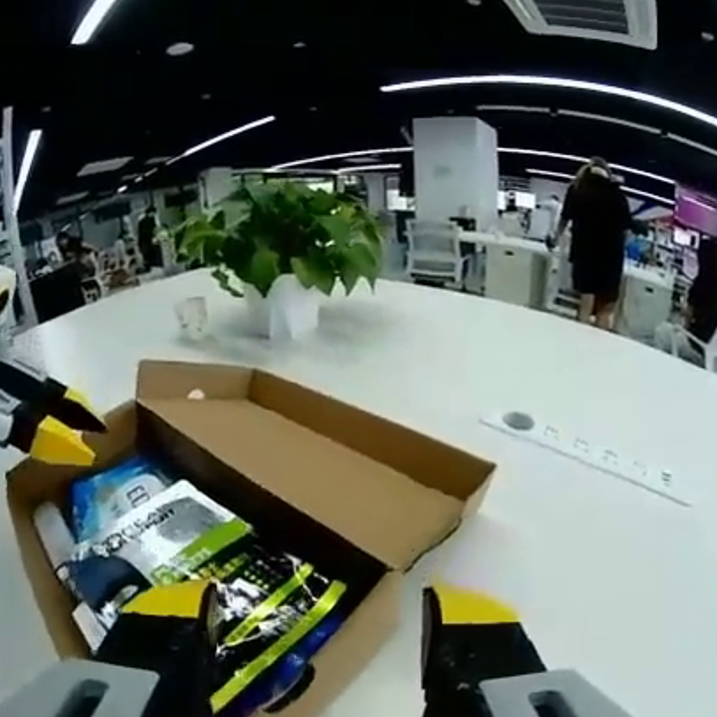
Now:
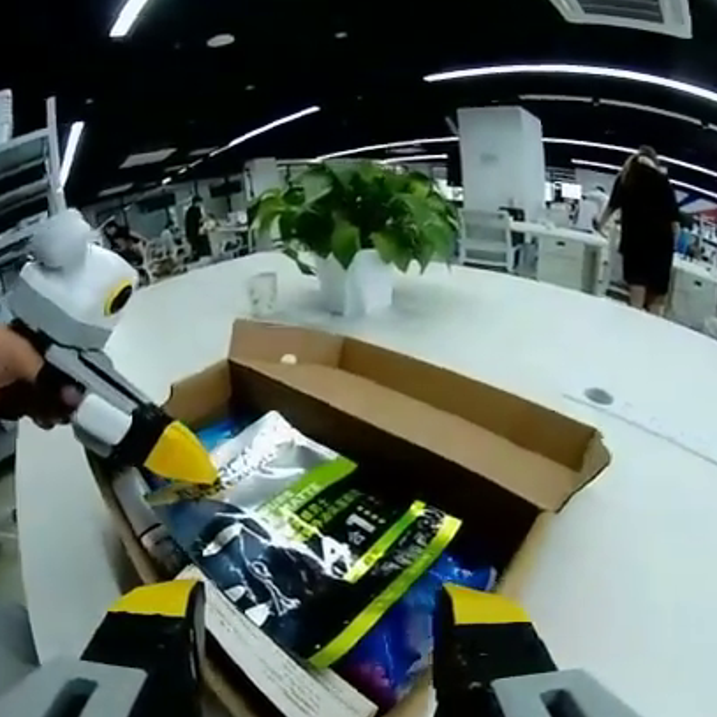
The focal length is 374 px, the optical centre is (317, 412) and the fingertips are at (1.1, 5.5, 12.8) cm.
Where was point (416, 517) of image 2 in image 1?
[301, 582]
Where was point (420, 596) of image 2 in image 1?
[293, 659]
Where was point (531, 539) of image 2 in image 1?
[367, 604]
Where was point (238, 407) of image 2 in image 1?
[147, 447]
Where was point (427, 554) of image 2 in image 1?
[305, 620]
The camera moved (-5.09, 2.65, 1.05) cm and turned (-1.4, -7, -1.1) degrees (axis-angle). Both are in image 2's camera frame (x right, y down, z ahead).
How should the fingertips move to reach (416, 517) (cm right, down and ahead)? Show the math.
Same point in image 1: (301, 582)
Lens distortion: too large to triangulate
Depth by eye ≈ 18.3 cm
Right of the camera ≈ 5.1 cm
Down from the camera ≈ 5.4 cm
From the fingertips = (right, down, depth) − fingertips = (5.1, 5.4, 18.3) − (1.1, 5.5, 12.8) = (4.0, -0.1, 5.5) cm
Would the fingertips close on that exact spot? no
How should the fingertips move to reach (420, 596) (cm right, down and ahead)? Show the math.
Same point in image 1: (293, 659)
Lens distortion: too large to triangulate
Depth by eye ≈ 14.9 cm
Right of the camera ≈ 4.6 cm
Down from the camera ≈ 8.3 cm
From the fingertips = (right, down, depth) − fingertips = (4.6, 8.3, 14.9) − (1.1, 5.5, 12.8) = (3.5, 2.8, 2.1) cm
Would the fingertips close on that exact spot? no
